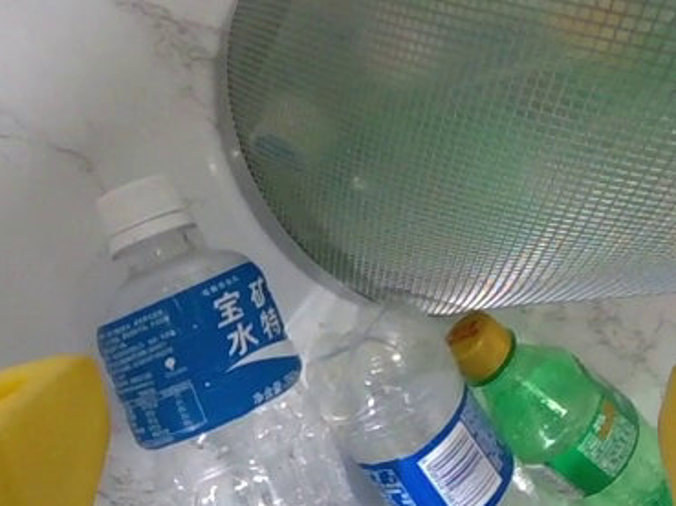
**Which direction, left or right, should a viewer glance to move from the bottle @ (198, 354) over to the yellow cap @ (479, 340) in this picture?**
right

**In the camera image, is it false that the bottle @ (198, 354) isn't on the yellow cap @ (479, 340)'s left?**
yes

